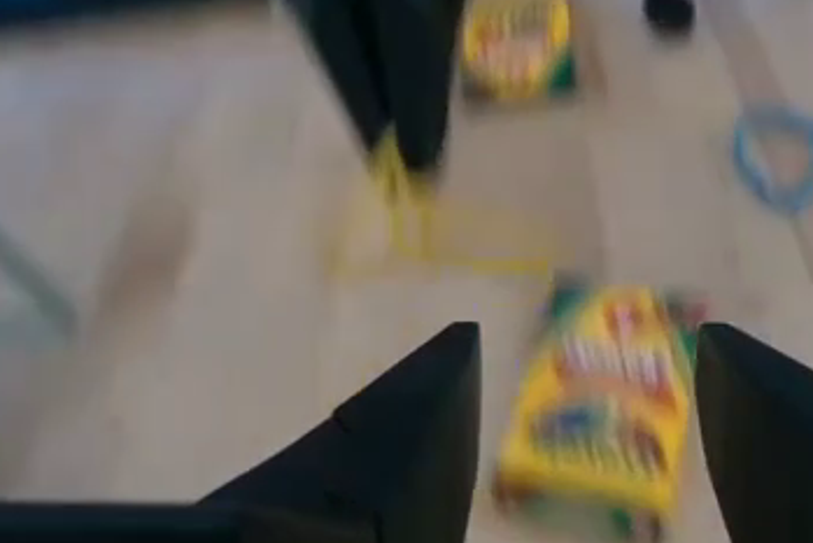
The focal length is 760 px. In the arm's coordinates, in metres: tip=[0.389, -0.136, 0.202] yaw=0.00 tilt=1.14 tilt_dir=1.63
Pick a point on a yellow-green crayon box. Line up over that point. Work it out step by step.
Yellow-green crayon box: pixel (609, 399)
Going straight down, the gripper lands: below the image
Gap right in the image ≈ 0.005 m
Gap up in the image ≈ 0.112 m
Image right, in the arm's axes = (cos(yaw), sin(yaw)) = (cos(0.00), sin(0.00)) = (1.000, 0.000)
Image up, in the arm's axes = (-sin(yaw), cos(yaw)) = (0.000, 1.000)
Move = gap right × image right + gap up × image up = 0.005 × (1.000, 0.000) + 0.112 × (0.000, 1.000) = (0.005, 0.112) m
New position = tip + move = (0.389, -0.136) + (0.005, 0.112) = (0.394, -0.024) m
Distance to move = √(0.005² + 0.112²) = 0.112 m
Lined up before the move (within 0.02 m)? 0.112 ≥ 0.02, so no
